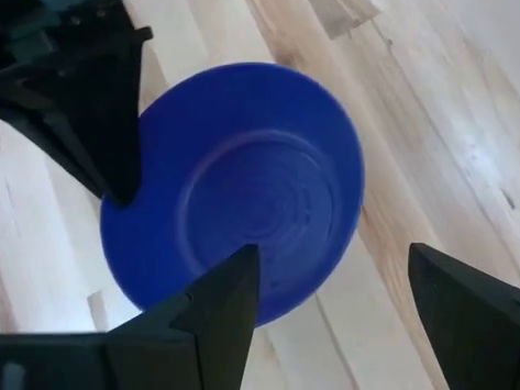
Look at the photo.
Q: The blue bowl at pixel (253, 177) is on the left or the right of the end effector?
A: Left.
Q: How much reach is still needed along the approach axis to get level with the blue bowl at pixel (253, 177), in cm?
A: 8.3 cm.
